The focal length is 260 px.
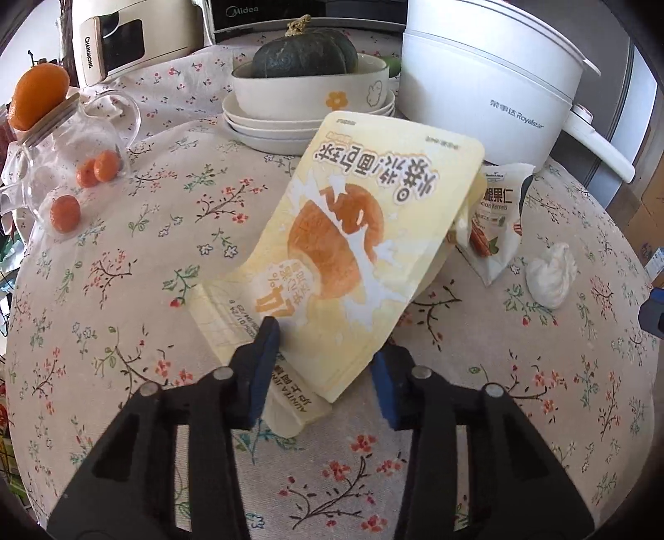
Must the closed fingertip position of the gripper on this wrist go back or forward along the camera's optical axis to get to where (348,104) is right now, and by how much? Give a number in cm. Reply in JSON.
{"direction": "forward", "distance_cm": 4.0}

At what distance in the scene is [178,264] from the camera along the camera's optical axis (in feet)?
0.49

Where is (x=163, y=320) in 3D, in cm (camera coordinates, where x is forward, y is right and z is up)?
(12.5, -9.1, -3.4)

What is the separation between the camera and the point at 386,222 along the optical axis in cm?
9.4

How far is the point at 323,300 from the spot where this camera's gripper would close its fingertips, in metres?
0.03

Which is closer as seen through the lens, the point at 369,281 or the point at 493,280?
the point at 369,281

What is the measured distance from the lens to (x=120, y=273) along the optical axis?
14.2 cm

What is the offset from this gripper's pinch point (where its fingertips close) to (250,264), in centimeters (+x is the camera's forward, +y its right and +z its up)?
(1.0, -4.0, 3.3)

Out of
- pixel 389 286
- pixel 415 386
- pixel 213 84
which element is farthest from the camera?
pixel 213 84

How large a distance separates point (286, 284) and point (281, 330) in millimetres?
22

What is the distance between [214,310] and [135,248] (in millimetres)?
99

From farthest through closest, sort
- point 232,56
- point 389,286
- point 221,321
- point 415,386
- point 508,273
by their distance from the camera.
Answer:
1. point 232,56
2. point 508,273
3. point 221,321
4. point 389,286
5. point 415,386

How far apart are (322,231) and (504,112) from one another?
0.690ft

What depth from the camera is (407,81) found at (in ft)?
0.72

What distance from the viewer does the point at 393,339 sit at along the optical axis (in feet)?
0.40

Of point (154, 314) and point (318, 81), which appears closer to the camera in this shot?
point (154, 314)

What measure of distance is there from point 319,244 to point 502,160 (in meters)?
0.23

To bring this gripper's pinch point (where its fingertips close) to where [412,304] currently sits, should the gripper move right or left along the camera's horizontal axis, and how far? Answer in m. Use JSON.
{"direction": "right", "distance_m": 0.051}

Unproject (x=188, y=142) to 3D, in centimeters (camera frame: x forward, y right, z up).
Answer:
(24.3, -15.3, 13.7)

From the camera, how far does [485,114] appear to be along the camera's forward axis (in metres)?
0.17

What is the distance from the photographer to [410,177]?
3.63 inches

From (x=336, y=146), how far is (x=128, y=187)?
0.23 m

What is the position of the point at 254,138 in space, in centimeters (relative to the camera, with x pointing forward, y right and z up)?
(19.6, -5.8, 10.6)

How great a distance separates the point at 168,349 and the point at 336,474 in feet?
0.35

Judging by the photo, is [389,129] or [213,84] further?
[213,84]

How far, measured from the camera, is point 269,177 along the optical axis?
197mm

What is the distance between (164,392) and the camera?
0.223 feet
